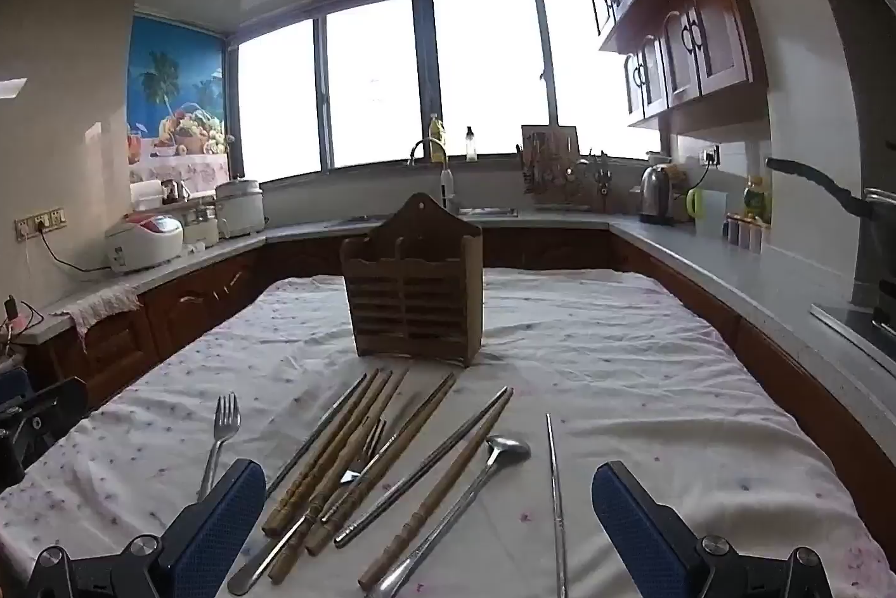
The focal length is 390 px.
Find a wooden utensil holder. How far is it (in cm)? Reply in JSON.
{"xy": [413, 275], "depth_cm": 40.7}
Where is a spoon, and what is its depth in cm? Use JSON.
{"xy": [508, 452], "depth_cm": 28.3}
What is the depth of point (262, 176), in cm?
222.6
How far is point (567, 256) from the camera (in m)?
1.364
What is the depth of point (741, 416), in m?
0.270
